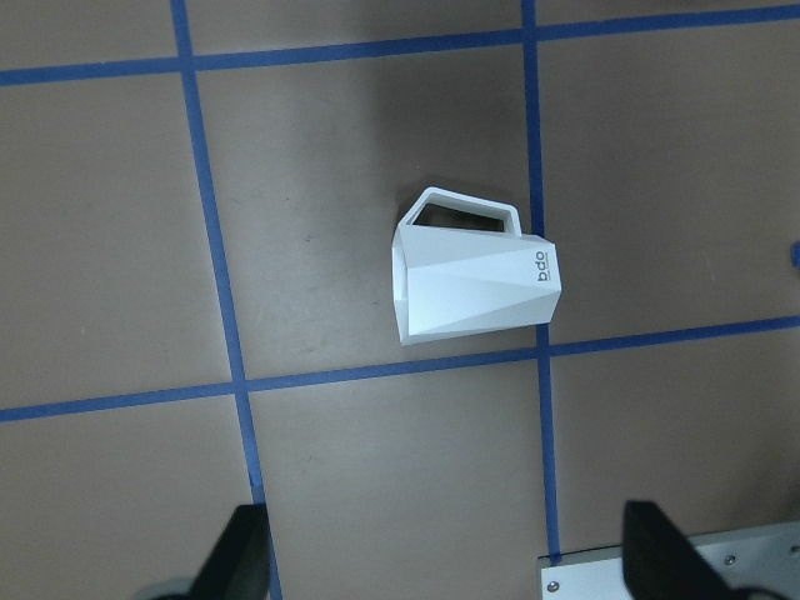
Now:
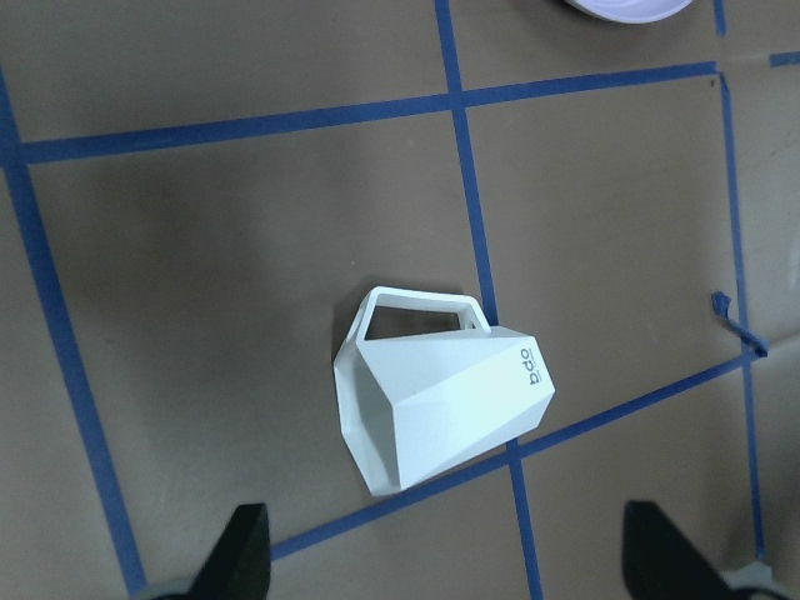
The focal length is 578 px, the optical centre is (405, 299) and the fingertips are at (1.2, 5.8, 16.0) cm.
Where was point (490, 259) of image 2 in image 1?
[543, 178]
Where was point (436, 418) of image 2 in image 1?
[445, 288]
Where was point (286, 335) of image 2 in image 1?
[357, 216]
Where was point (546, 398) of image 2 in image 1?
[553, 294]
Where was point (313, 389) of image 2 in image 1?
[374, 261]
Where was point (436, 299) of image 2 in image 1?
[481, 204]
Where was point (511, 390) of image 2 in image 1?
[519, 281]
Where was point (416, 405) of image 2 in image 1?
[428, 274]
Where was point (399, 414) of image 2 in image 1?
[411, 277]
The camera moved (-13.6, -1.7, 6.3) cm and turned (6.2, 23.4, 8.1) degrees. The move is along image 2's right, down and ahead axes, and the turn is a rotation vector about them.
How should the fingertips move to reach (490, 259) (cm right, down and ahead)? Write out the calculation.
Same point in image 1: (543, 178)
Lens distortion: small
Corrected for the turn = (543, 178) rotated by (-6.2, -23.4, -8.1) degrees = (290, 242)
Shift in x = 290 - 490 = -200 px
Pixels from centre = 290 - 405 = -115 px
Depth = (focal length * move right - pixels from centre * move ahead) / shift = (578 * (-13.6) - (-115) * 6.3) / (-200) = (-7860.8 - (-724.5)) / (-200) = -7136.3 / (-200) = 35.7 cm
Right of the camera = (x - centre x) * depth / focal length = (490 - 405) * 35.7 / 578 = 5.3 cm
Down from the camera = (y - centre y) * depth / focal length = (259 - 299) * 35.7 / 578 = -2.5 cm
From the fingertips = (right, down, depth) - fingertips = (5.3, -2.5, 35.7) - (1.2, 5.8, 16.0) = (4.1, -8.3, 19.7) cm
If I closed now, would that point be between the fingertips? no
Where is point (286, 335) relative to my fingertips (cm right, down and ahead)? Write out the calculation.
Same point in image 1: (357, 216)
Lens distortion: small
Corrected for the turn = (357, 216) rotated by (-6.2, -23.4, -8.1) degrees = (89, 300)
Shift in x = 89 - 286 = -197 px
Pixels from centre = 89 - 405 = -316 px
Depth = (focal length * move right - pixels from centre * move ahead) / shift = (578 * (-13.6) - (-316) * 6.3) / (-197) = (-7860.8 - (-1990.8)) / (-197) = -5870 / (-197) = 29.8 cm
Right of the camera = (x - centre x) * depth / focal length = (286 - 405) * 29.8 / 578 = -6.1 cm
Down from the camera = (y - centre y) * depth / focal length = (335 - 299) * 29.8 / 578 = 1.9 cm
From the fingertips = (right, down, depth) - fingertips = (-6.1, 1.9, 29.8) - (1.2, 5.8, 16.0) = (-7.3, -3.9, 13.8) cm
If I closed now, would that point be between the fingertips? no
